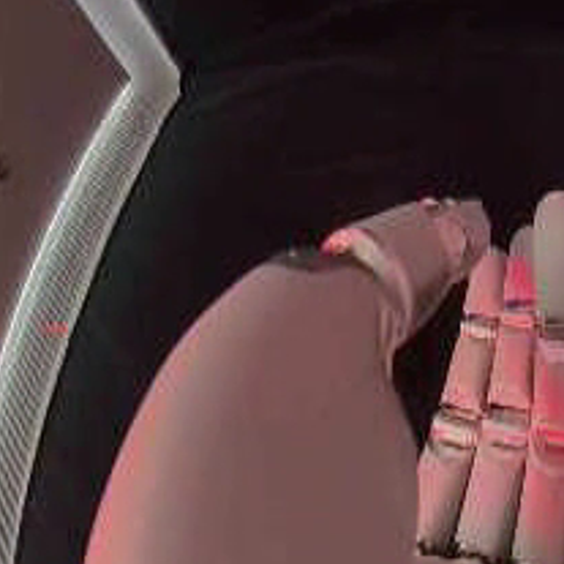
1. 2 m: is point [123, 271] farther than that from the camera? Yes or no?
no
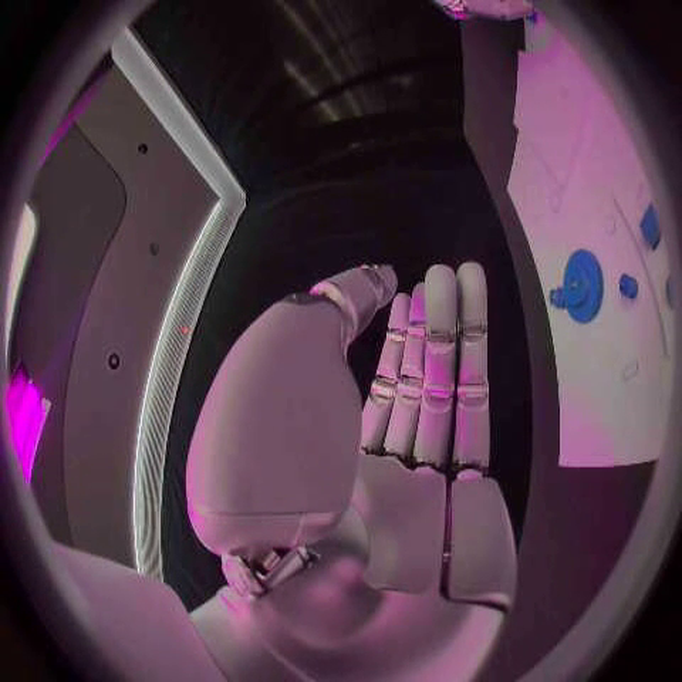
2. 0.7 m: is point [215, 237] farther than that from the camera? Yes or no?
yes
